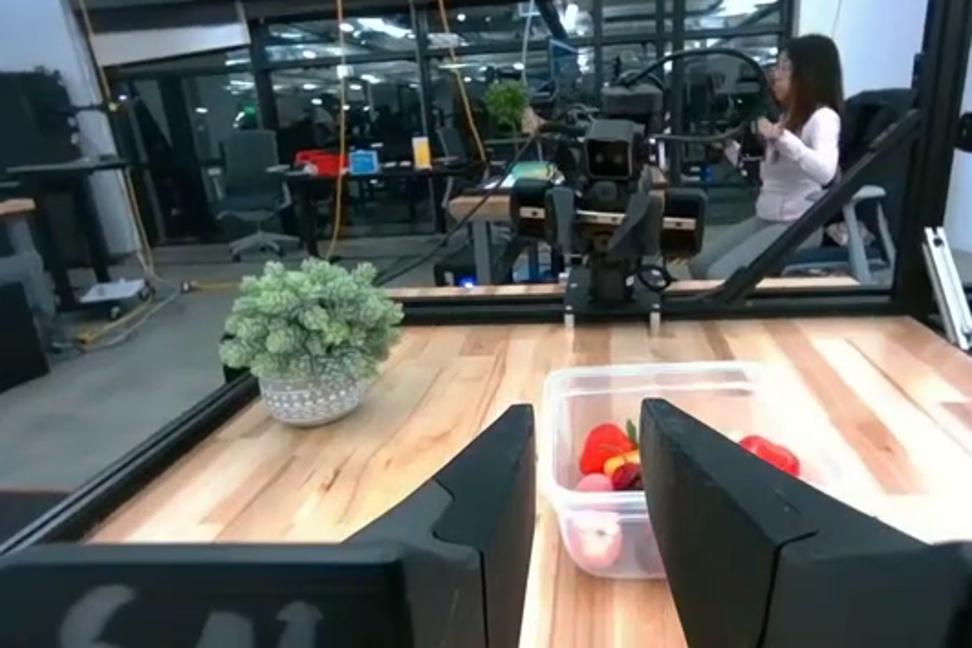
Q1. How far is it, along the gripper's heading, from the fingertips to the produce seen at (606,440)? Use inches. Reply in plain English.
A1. Along where the gripper points, the separation between its tips and the produce seen at (606,440) is 10.4 in.

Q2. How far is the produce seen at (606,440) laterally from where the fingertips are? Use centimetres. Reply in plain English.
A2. The lateral move that lines the hand up with the produce seen at (606,440) is 4.3 cm right.

